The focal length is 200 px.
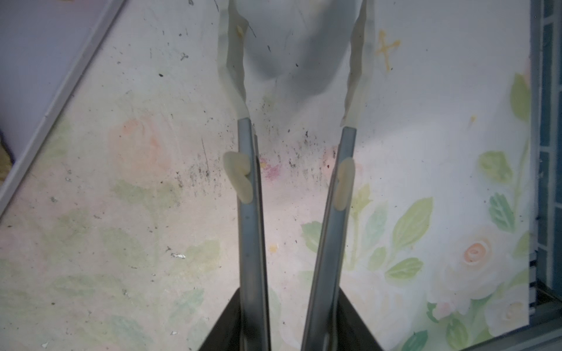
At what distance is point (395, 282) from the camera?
199mm

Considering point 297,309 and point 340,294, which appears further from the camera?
point 297,309

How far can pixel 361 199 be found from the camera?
175 mm

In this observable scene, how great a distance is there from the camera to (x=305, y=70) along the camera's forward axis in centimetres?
14.7

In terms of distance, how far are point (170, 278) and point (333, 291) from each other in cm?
16.2

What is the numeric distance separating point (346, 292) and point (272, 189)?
0.12 metres

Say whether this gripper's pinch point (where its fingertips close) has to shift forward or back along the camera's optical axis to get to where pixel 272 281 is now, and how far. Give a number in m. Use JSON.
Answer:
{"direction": "forward", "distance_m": 0.092}

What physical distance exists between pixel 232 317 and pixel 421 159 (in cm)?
18.1

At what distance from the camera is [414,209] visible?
0.598 ft

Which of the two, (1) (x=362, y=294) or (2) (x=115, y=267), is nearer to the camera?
(2) (x=115, y=267)

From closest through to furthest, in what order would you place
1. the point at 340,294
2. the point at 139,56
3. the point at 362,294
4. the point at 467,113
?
the point at 340,294, the point at 139,56, the point at 467,113, the point at 362,294

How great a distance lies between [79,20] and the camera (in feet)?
0.41

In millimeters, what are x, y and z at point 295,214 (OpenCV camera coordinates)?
(8, 25, 173)

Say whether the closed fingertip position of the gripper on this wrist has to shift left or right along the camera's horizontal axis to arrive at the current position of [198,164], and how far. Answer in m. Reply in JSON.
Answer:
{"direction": "left", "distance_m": 0.068}

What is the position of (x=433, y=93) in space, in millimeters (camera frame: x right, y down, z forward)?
(119, -68, 160)

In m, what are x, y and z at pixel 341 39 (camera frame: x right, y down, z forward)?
(0.040, -0.099, 0.144)

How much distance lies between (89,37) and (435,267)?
332 mm

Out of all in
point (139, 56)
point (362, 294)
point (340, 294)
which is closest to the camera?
point (340, 294)

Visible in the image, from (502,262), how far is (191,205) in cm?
31.3

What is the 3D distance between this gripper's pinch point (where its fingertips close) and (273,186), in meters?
0.09

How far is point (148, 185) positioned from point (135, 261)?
66 millimetres

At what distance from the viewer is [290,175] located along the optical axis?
0.540 feet

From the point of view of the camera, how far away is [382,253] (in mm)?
190

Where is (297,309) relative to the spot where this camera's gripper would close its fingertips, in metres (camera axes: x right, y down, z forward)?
(0.012, 0.065, 0.101)

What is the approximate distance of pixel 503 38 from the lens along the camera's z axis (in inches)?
6.10

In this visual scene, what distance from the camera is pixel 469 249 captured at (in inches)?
7.83

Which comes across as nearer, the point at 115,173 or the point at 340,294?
the point at 340,294
